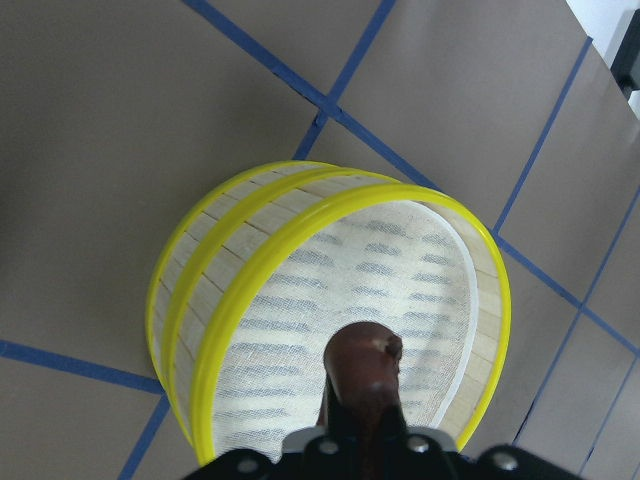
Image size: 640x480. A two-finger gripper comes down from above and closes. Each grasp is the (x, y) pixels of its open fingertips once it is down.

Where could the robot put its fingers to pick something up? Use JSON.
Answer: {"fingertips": [[401, 216], [416, 168]]}

